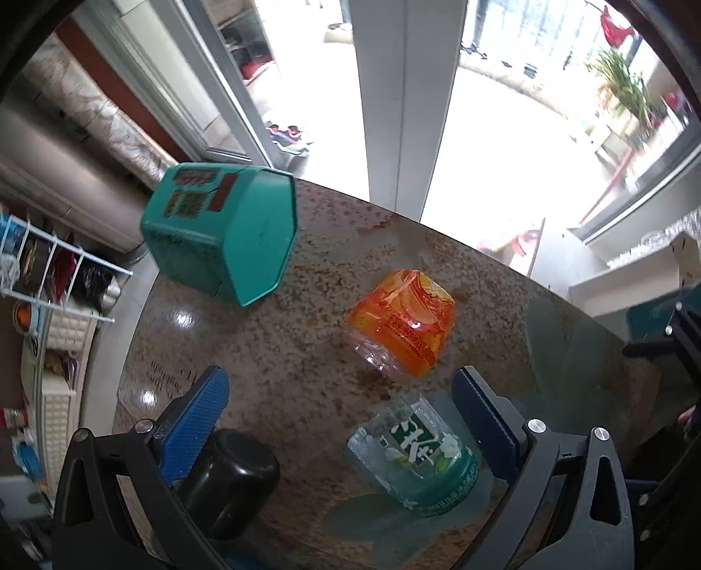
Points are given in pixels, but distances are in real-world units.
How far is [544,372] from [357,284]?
0.632ft

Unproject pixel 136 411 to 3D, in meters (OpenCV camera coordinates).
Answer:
(-0.244, 0.140, 0.220)

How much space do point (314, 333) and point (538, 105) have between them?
78.58 inches

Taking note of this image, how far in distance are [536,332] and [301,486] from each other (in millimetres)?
252

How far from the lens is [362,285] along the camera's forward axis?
0.223 m

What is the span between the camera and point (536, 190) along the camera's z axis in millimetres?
933

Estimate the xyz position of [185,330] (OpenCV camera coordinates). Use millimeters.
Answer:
(-158, 39, 232)

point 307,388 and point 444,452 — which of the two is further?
point 307,388

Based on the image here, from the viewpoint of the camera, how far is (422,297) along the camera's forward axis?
159 mm

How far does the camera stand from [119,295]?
1.140 metres

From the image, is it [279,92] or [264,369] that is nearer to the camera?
[264,369]

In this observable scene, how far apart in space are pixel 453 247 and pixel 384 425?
159 millimetres

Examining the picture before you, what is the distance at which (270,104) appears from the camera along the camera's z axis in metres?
1.231

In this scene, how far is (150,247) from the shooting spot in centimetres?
16.1

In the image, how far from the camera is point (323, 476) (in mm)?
191

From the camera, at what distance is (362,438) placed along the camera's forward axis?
0.150 m

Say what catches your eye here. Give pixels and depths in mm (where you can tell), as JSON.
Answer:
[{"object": "round stone table", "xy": [316, 245], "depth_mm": 235}, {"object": "black cup", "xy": [232, 478], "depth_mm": 140}, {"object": "teal hexagonal tin", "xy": [219, 227], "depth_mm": 138}, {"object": "white wire rack", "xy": [48, 267]}, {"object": "orange cup", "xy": [401, 325], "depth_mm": 150}, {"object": "green-labelled clear cup", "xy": [416, 456]}]

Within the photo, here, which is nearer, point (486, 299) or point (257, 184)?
point (257, 184)
